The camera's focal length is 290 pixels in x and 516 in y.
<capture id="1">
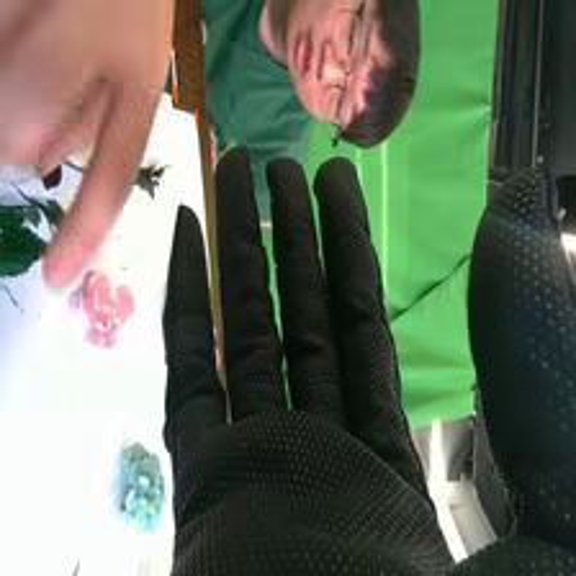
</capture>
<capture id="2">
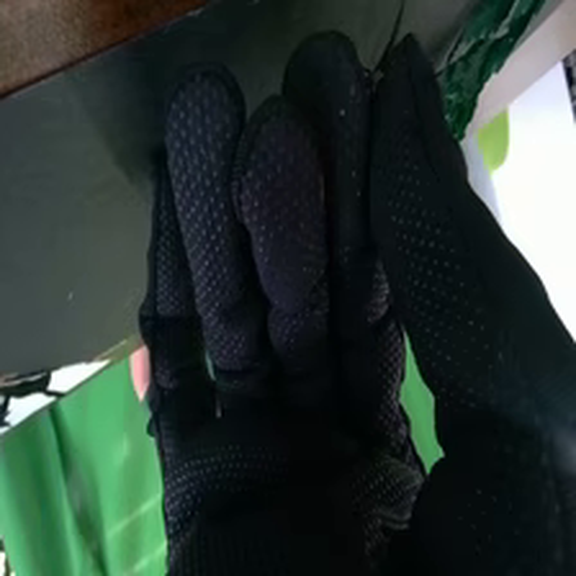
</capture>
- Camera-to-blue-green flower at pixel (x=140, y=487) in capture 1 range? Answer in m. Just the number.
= 0.22
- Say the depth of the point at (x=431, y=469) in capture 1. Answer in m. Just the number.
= 3.28
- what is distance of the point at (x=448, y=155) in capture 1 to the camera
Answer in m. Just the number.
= 1.35
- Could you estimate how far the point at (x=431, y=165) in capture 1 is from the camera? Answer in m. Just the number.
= 1.35
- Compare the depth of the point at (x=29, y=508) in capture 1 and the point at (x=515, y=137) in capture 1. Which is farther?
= point at (x=515, y=137) in capture 1
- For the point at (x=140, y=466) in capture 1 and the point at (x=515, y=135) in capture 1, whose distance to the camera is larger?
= point at (x=515, y=135) in capture 1
